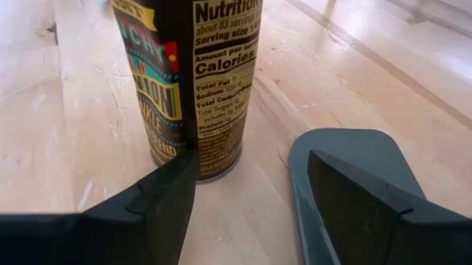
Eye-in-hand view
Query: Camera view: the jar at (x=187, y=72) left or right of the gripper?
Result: Left.
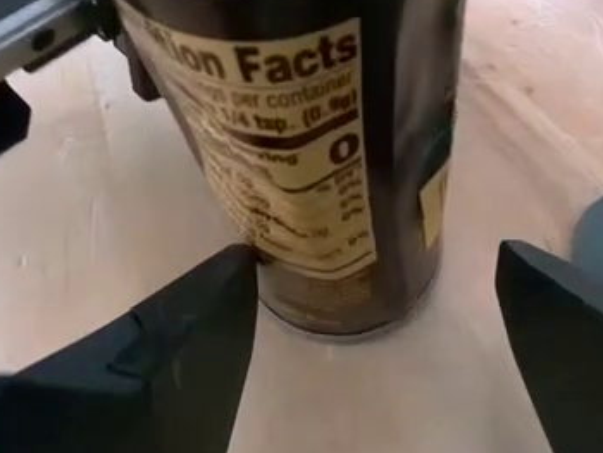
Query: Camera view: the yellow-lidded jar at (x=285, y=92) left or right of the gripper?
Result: Left.
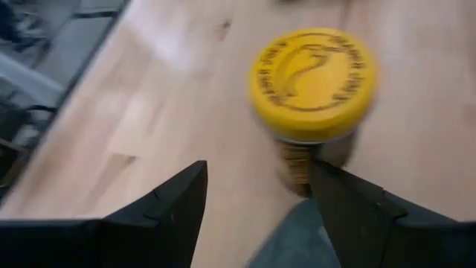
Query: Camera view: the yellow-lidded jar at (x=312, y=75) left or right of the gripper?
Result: Right.
